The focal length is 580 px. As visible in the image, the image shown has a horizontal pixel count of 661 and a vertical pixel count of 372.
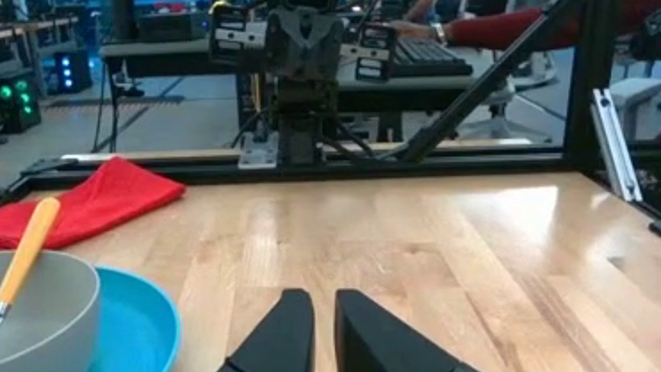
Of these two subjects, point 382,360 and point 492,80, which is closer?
point 382,360

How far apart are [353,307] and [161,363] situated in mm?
300

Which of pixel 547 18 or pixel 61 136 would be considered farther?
pixel 61 136

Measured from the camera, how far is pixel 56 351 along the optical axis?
0.989ft

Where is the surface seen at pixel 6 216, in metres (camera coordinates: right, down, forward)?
(-0.360, 0.033, 0.605)

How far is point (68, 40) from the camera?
507.9 cm

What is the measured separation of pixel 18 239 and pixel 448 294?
1.365 ft

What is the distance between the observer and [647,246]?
22.36 inches

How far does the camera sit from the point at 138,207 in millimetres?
655

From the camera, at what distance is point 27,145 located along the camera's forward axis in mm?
4476

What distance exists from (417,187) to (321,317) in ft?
1.086

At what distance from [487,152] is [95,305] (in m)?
0.627

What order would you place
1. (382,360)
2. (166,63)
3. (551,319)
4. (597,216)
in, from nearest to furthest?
(382,360), (551,319), (597,216), (166,63)

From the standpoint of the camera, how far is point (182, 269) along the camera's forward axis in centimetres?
52.6

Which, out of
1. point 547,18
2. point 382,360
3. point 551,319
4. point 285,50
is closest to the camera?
point 382,360

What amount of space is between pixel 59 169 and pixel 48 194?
0.249 feet

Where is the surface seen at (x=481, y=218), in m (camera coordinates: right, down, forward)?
(0.161, 0.035, 0.640)

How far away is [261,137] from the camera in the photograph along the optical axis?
893 mm

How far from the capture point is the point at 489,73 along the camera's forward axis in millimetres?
761

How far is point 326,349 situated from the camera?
0.406 meters

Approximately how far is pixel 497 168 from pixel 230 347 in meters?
0.501

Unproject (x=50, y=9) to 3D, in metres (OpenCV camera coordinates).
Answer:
(-2.411, -1.522, 4.819)
